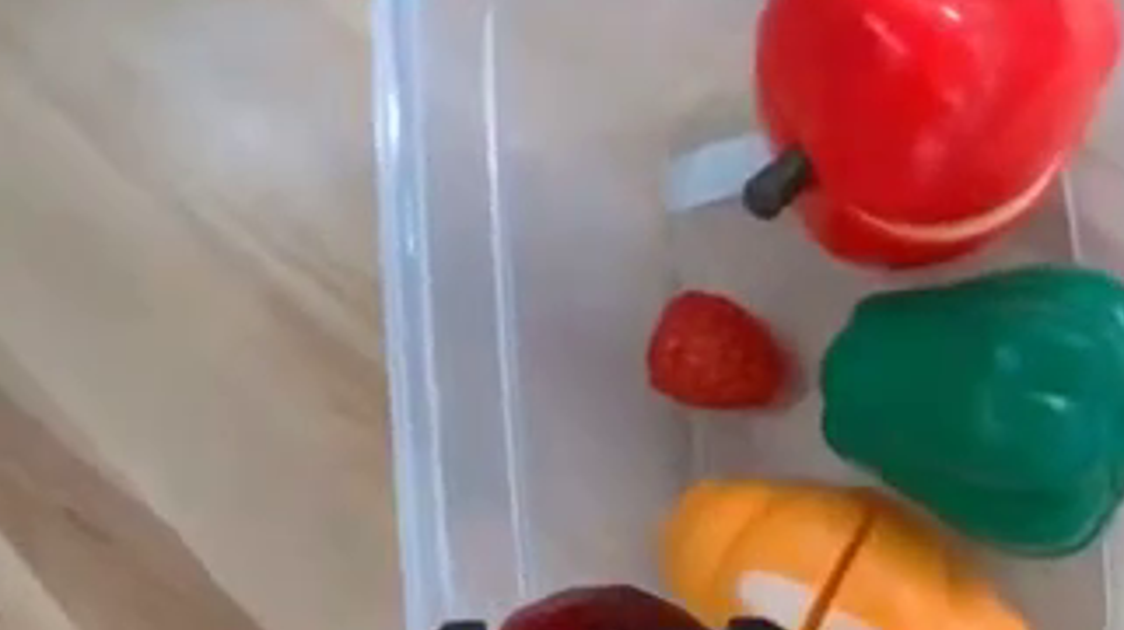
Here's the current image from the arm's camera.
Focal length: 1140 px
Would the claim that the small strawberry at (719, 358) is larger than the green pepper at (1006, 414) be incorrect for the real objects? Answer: Yes
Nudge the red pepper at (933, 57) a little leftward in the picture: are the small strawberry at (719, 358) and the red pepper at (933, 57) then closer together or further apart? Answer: Closer together
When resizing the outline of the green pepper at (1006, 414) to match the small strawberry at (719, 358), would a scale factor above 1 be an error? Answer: Yes
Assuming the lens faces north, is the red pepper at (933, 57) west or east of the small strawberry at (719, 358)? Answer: East
